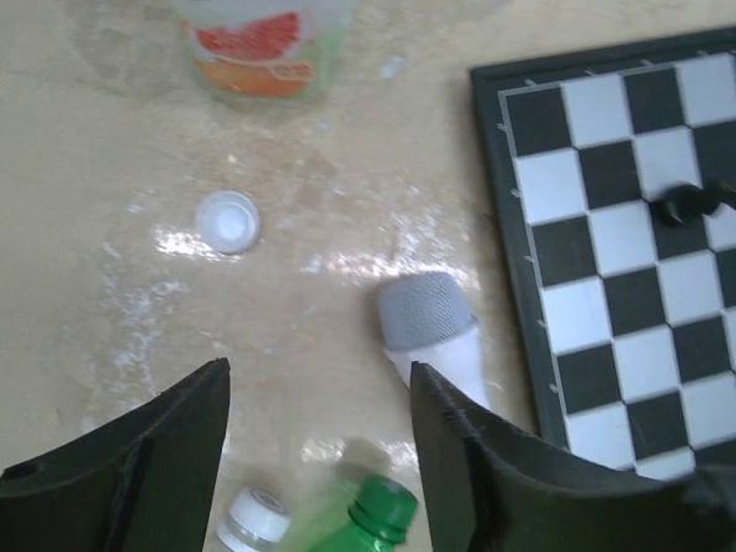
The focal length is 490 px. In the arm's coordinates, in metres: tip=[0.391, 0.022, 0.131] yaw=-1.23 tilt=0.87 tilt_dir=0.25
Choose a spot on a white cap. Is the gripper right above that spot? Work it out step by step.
White cap: at (227, 217)
Where the gripper would land: (303, 339)
Gap right in the image: about -0.039 m
Gap up in the image: about 0.063 m
Image right, in the arm's axes = (cos(yaw), sin(yaw)) = (cos(-1.23), sin(-1.23)) = (0.334, -0.942)
Image up, in the arm's axes = (-sin(yaw), cos(yaw)) = (0.942, 0.334)
Move = gap right * image right + gap up * image up = -0.039 * (0.334, -0.942) + 0.063 * (0.942, 0.334) = (0.046, 0.058) m
New position = tip + move = (0.391, 0.022) + (0.046, 0.058) = (0.437, 0.080) m
Length of the move = sqrt(0.046^2 + 0.058^2) = 0.074 m
Lined up (within 0.02 m)? 0.074 >= 0.02, so no
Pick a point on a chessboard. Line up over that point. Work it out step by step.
Chessboard: at (626, 297)
Where the gripper would land: (303, 339)
Gap right in the image: about 0.177 m
Gap up in the image: about 0.024 m
Image right, in the arm's axes = (cos(yaw), sin(yaw)) = (cos(-1.23), sin(-1.23)) = (0.334, -0.942)
Image up, in the arm's axes = (-sin(yaw), cos(yaw)) = (0.942, 0.334)
Move = gap right * image right + gap up * image up = 0.177 * (0.334, -0.942) + 0.024 * (0.942, 0.334) = (0.082, -0.159) m
New position = tip + move = (0.391, 0.022) + (0.082, -0.159) = (0.473, -0.137) m
Length of the move = sqrt(0.082^2 + (-0.159)^2) = 0.179 m
Already lined up (within 0.02 m)? 0.179 >= 0.02, so no
